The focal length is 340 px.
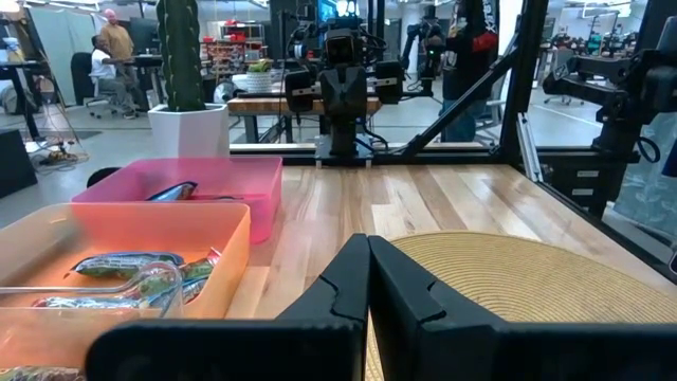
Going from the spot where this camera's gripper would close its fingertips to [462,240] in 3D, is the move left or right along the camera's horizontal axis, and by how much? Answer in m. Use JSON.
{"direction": "right", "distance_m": 0.153}

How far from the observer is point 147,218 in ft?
1.407

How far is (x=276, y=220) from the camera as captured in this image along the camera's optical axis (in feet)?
1.723

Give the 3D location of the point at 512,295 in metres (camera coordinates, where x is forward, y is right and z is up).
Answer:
(0.354, 0.178, -0.106)

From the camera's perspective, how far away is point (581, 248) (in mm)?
442

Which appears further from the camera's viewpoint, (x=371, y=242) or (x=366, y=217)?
(x=366, y=217)

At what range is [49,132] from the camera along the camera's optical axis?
3633 mm

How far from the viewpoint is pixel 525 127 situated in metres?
0.723

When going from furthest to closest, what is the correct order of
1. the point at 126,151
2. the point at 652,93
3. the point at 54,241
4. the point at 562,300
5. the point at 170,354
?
the point at 126,151 → the point at 652,93 → the point at 54,241 → the point at 562,300 → the point at 170,354

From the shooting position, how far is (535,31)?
671 mm

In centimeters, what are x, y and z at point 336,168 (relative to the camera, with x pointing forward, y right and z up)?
(74.9, -0.9, 5.4)

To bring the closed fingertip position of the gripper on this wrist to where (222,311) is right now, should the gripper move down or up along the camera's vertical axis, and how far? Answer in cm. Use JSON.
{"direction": "down", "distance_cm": 9.5}

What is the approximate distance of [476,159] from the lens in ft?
2.546

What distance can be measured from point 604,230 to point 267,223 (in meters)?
0.475

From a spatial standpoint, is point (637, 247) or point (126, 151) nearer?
point (637, 247)

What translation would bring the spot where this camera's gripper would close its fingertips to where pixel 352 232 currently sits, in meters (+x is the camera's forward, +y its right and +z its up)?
(0.379, 0.006, -0.036)

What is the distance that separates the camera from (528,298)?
0.349 m

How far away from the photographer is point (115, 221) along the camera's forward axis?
0.432 m

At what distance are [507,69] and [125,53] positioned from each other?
190.89 inches

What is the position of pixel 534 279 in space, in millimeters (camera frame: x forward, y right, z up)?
(380, 216, -96)

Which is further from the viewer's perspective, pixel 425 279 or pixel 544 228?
pixel 544 228

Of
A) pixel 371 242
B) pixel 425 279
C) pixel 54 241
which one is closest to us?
pixel 425 279

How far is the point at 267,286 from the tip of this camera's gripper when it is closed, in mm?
294

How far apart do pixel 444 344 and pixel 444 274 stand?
1.188 ft

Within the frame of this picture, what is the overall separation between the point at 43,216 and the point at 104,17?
196.54 inches

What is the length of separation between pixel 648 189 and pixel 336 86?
97.45 inches

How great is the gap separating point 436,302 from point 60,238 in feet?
1.691
